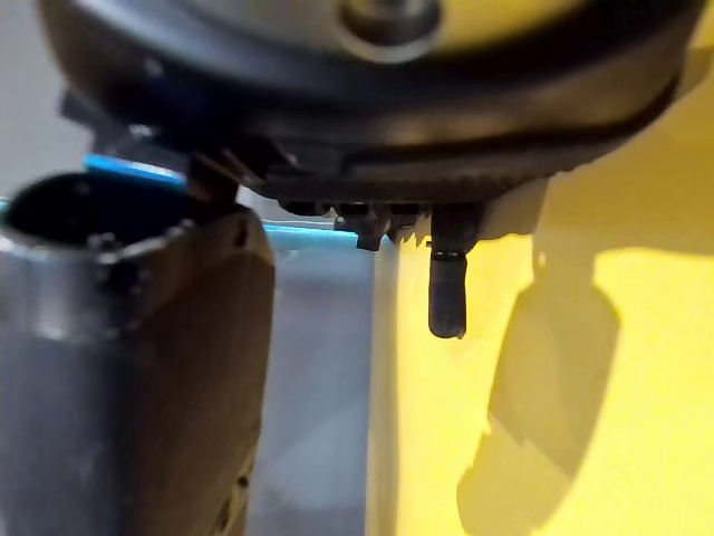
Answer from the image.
Estimate the distance from the camera to the spot at pixel column 649, row 194.
(A) 118mm (B) 62mm (C) 32mm
B
Let me know the depth of the spot at pixel column 579, row 395.
(A) 76mm (B) 49mm
A
What distance separates the spot at pixel column 375, row 104 from the camera?
(A) 26mm (B) 7mm (C) 48mm (D) 14mm
C
How far back from the lens is the spot at pixel column 608, row 60?
(A) 97mm (B) 44mm
B
Camera-to-spot at pixel column 623, row 164 range?
(A) 68mm (B) 32mm (C) 144mm
A
What distance is there between the spot at pixel column 138, row 169 and the spot at pixel column 375, row 104?
(A) 73mm (B) 36mm
B
More than 70mm between the camera and the spot at pixel column 515, row 109?
(A) Yes (B) No
B
